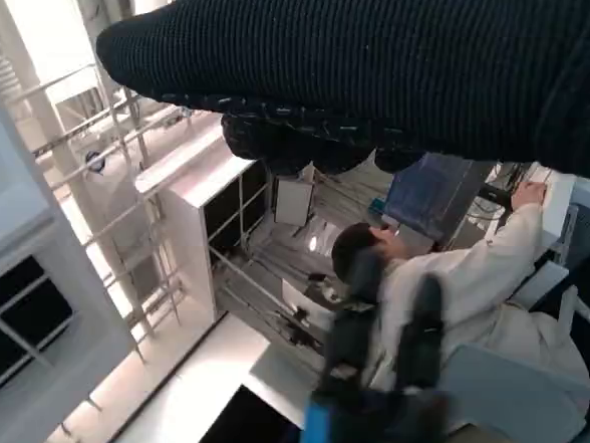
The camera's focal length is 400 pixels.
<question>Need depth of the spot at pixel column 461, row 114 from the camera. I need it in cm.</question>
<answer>Around 6.1 cm</answer>
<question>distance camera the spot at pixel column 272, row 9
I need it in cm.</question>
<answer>Around 6.6 cm</answer>
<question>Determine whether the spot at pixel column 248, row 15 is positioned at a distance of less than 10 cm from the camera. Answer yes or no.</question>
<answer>Yes</answer>
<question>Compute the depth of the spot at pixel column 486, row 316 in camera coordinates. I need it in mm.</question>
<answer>Around 978 mm</answer>
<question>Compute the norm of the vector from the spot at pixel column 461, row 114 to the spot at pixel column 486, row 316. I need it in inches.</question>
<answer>Around 41.1 in</answer>
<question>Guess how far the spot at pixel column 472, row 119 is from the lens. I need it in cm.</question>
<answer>Around 6.0 cm</answer>
